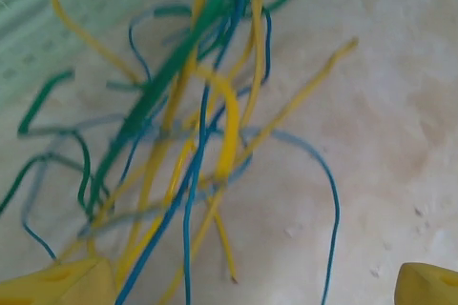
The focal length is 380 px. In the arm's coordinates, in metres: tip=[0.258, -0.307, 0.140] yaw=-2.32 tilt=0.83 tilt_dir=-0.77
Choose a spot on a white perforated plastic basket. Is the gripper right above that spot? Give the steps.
White perforated plastic basket: at (13, 41)
Going straight down, the gripper lands at: (248, 286)
Offset right in the image ≈ -0.142 m
Offset up in the image ≈ 0.134 m
Image right, in the arm's axes = (cos(yaw), sin(yaw)) = (cos(-2.32), sin(-2.32)) = (-0.681, -0.732)
Image up, in the arm's axes = (-sin(yaw), cos(yaw)) = (0.732, -0.681)
Move = offset right × image right + offset up × image up = -0.142 × (-0.681, -0.732) + 0.134 × (0.732, -0.681) = (0.195, 0.013) m
Goal = tip + move = (0.258, -0.307) + (0.195, 0.013) = (0.453, -0.294) m
Length of the move = √(0.195² + 0.013²) = 0.195 m
Lined up (within 0.02 m)? 0.195 ≥ 0.02, so no
